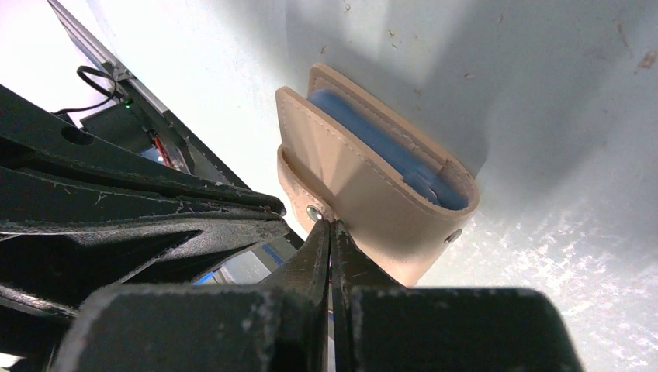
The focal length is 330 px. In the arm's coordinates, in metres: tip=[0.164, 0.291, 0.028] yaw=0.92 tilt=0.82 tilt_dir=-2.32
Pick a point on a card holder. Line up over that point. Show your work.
Card holder: pixel (341, 184)
Going straight down, the gripper lands at: (358, 204)
Offset right in the image ~ 0.007 m (as if seen from straight overhead; perspective puts the point's pixel left of the landing spot)
Offset up in the image ~ 0.033 m
Image right, in the arm's axes = (cos(yaw), sin(yaw)) = (cos(0.92), sin(0.92)) = (0.606, 0.796)
Image up, in the arm's axes = (-sin(yaw), cos(yaw)) = (-0.796, 0.606)
Move = offset right * image right + offset up * image up = 0.007 * (0.606, 0.796) + 0.033 * (-0.796, 0.606) = (-0.022, 0.026) m
Goal = tip + move = (0.164, 0.291) + (-0.022, 0.026) = (0.142, 0.317) m
Length of the move = sqrt((-0.022)**2 + 0.026**2) = 0.034 m
Lined up before moving (within 0.02 m)? 0.034 >= 0.02, so no
